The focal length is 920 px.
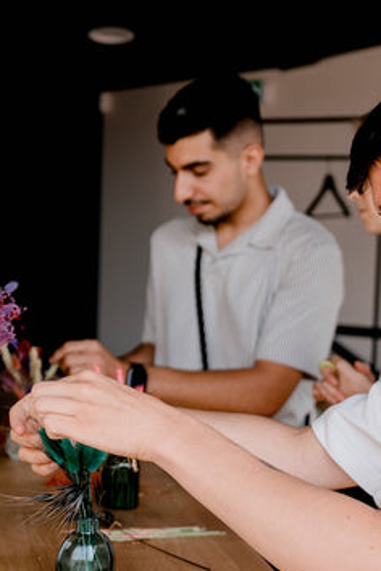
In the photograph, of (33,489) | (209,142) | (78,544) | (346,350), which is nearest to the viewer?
(78,544)

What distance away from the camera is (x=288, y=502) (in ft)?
3.76

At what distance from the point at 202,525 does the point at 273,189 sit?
4.65 ft

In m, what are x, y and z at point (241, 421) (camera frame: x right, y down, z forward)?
(0.10, 0.26, 1.78)

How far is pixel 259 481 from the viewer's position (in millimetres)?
1170

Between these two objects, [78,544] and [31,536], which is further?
[31,536]

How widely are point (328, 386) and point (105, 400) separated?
3.47 ft

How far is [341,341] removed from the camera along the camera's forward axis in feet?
19.9

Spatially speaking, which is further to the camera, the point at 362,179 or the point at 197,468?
the point at 362,179

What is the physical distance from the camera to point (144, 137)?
25.6ft

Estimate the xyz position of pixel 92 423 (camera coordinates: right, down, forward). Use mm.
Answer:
(-133, 188, 1252)

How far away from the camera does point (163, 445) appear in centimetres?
122

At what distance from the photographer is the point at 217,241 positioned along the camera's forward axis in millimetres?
2853

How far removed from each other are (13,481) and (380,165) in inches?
44.5

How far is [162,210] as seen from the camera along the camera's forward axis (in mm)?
7537

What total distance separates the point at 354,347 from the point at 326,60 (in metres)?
1.93

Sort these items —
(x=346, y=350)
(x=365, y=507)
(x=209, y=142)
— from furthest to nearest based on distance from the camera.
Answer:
(x=346, y=350), (x=209, y=142), (x=365, y=507)

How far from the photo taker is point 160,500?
195 centimetres

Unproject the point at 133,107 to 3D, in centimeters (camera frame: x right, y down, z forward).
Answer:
(-49, -152, 796)

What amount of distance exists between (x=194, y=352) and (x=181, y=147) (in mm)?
636

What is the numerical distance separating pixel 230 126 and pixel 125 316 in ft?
17.2

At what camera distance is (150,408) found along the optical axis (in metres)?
1.25

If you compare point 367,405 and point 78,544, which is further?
point 367,405
